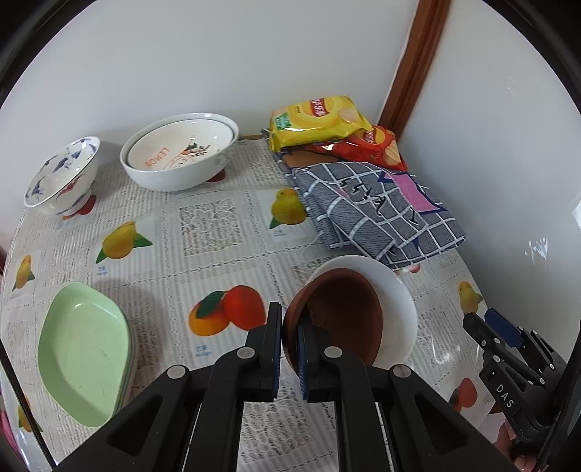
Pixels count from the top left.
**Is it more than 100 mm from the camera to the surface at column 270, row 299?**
yes

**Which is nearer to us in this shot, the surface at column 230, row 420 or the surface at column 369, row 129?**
the surface at column 230, row 420

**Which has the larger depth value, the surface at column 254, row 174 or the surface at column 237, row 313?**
the surface at column 254, row 174

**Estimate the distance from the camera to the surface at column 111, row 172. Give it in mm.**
318 mm

